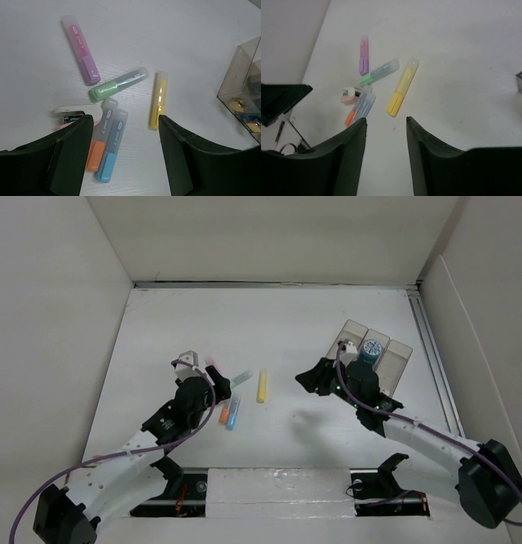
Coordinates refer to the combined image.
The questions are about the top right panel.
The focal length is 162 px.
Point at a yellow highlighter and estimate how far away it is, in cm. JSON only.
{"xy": [402, 87], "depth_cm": 31.6}
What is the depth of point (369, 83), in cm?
39.3
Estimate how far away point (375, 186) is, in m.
0.319
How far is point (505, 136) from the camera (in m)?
0.206
